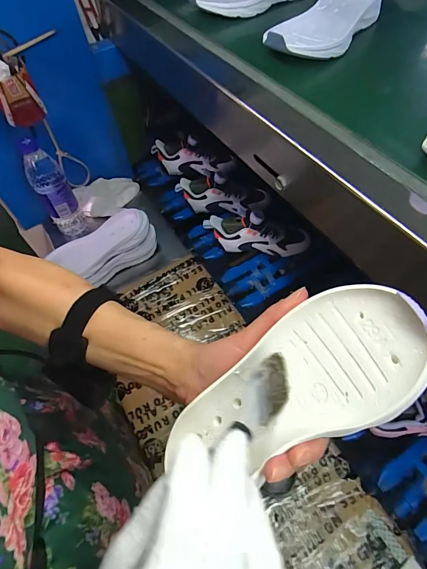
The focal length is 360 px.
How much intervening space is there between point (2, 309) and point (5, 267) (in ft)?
0.123

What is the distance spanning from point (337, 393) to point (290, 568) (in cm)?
37.0

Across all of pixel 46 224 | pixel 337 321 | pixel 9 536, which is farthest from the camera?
pixel 46 224

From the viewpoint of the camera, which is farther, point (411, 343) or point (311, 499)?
point (311, 499)

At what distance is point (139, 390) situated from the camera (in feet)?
1.995

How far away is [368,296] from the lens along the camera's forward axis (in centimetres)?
22.5

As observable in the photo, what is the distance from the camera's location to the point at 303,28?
0.432 metres

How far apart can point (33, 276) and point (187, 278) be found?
1.287 ft

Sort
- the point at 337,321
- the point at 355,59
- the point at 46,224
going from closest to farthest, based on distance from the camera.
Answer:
the point at 337,321 → the point at 355,59 → the point at 46,224

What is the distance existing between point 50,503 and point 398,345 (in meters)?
0.297

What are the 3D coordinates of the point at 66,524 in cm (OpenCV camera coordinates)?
(-11.9, 19.3, 31.6)

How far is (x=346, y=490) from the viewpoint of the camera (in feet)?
1.693

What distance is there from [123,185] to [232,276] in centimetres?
33.0

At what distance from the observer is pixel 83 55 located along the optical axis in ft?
2.051

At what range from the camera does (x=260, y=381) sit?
24.6 cm

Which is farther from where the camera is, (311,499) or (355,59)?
(311,499)

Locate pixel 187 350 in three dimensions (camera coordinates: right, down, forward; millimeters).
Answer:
(-21, 54, 306)

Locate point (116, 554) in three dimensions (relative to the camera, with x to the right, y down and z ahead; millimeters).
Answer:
(-50, 137, 200)

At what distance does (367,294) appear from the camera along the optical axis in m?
0.224

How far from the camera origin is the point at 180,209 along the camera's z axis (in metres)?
0.855

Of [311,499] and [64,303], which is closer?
[64,303]

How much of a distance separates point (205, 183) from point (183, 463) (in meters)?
0.663

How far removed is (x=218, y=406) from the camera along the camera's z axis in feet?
0.906
